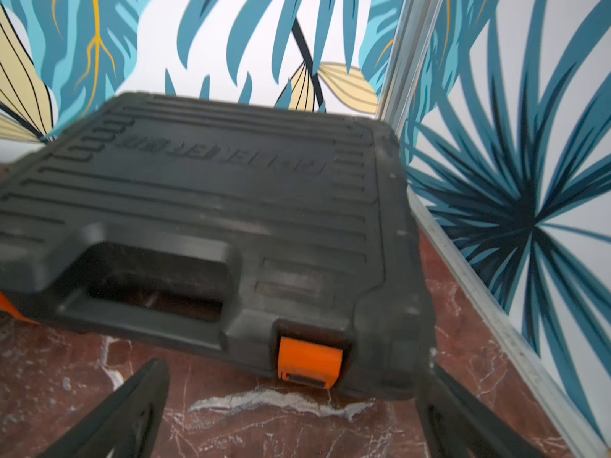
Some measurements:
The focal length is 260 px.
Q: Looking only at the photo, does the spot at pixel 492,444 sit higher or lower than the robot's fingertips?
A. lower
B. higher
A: A
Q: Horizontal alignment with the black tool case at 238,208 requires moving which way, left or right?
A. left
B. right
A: A
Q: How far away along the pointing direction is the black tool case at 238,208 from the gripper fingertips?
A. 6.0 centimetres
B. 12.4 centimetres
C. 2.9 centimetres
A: B
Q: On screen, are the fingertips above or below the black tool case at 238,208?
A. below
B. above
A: A
